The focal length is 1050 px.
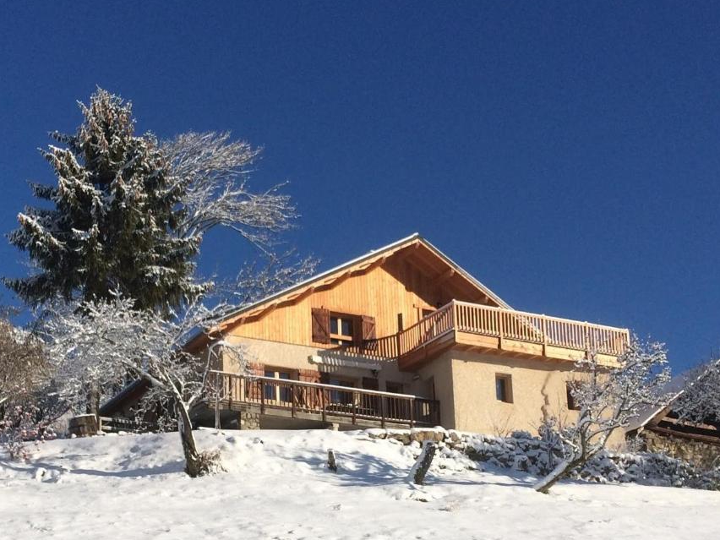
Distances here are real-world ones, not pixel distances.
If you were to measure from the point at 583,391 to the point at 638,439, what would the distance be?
21.9 feet

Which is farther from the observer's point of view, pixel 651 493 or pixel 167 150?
pixel 167 150

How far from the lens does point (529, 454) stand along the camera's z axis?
27.0 m

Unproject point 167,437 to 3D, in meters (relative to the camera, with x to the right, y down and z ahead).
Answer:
(-4.62, 4.03, 25.15)

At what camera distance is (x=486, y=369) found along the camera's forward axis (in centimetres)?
3062

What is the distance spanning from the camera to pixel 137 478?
22.2 m

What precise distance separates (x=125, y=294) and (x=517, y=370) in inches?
463

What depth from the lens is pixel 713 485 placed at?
29.8 metres

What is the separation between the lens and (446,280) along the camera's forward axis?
3539cm

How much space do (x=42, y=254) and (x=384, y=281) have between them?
10.8 metres

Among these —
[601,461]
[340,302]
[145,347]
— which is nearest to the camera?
[145,347]

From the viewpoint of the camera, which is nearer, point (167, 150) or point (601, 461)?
point (601, 461)

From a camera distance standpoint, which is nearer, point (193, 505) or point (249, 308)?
point (193, 505)

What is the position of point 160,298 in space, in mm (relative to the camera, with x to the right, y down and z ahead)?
(-5988, 863, 31429)

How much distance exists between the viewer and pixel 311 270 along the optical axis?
132ft

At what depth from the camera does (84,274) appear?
30400 mm

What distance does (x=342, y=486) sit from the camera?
21.9 metres

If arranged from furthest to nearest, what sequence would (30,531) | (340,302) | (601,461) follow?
1. (340,302)
2. (601,461)
3. (30,531)

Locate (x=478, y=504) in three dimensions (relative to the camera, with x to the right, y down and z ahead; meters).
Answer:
(2.37, 4.68, 20.70)

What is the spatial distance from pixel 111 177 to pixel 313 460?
12667 millimetres

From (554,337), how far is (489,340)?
250 cm

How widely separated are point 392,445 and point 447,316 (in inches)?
230

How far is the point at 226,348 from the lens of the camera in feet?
94.0
